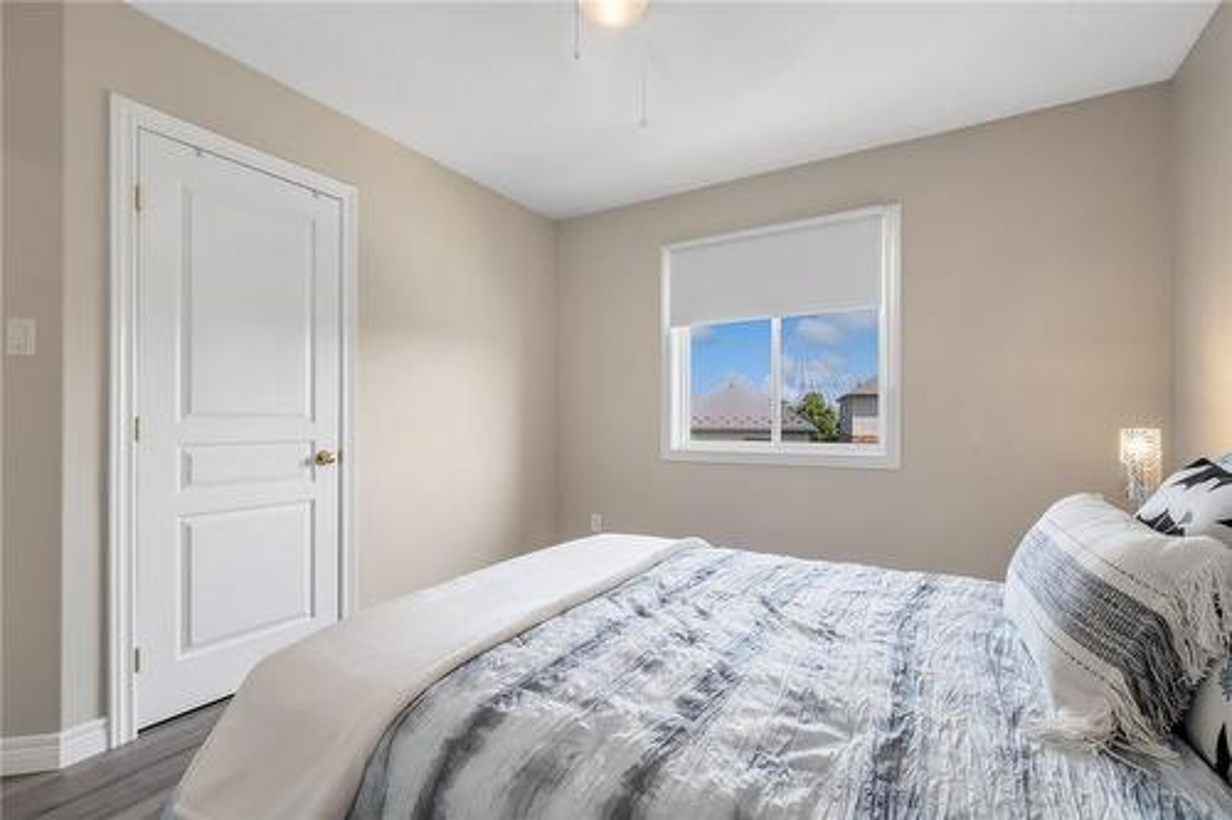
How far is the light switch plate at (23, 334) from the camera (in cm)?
185.9
